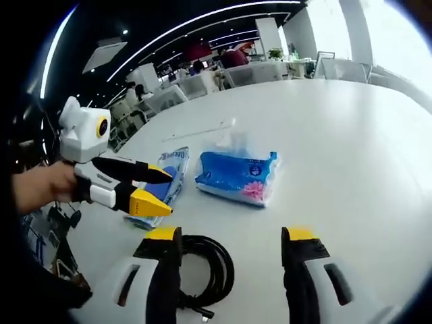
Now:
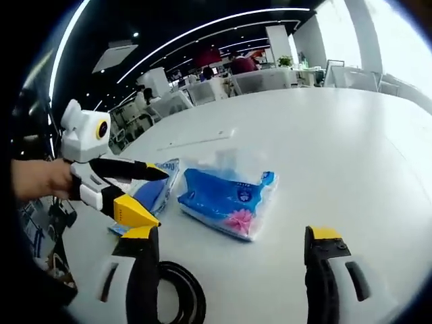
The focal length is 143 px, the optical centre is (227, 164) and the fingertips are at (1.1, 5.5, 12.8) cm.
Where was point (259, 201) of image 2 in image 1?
[269, 173]
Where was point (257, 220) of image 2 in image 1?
[268, 188]
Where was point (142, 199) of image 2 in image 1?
[154, 190]
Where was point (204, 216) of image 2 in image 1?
[222, 190]
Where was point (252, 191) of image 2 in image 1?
[262, 166]
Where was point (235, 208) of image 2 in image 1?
[248, 181]
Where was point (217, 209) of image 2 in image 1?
[233, 183]
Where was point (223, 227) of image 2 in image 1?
[240, 197]
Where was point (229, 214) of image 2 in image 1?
[244, 185]
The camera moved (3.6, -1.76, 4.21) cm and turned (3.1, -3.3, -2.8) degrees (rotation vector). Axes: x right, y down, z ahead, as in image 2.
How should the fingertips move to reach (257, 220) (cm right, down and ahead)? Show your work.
Match in image 1: (268, 188)
Lens distortion: too large to triangulate
Depth ≈ 17.5 cm
Right of the camera ≈ 3.9 cm
Down from the camera ≈ 7.4 cm
From the fingertips = (right, down, depth) - fingertips = (3.9, 7.4, 17.5) - (1.1, 5.5, 12.8) = (2.8, 1.9, 4.7) cm
Is that point where the fingertips would close? no
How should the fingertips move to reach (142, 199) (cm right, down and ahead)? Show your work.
Match in image 1: (154, 190)
Lens distortion: too large to triangulate
Depth ≈ 27.5 cm
Right of the camera ≈ -19.3 cm
Down from the camera ≈ 7.9 cm
From the fingertips = (right, down, depth) - fingertips = (-19.3, 7.9, 27.5) - (1.1, 5.5, 12.8) = (-20.4, 2.4, 14.7) cm
Is that point where the fingertips would close? no
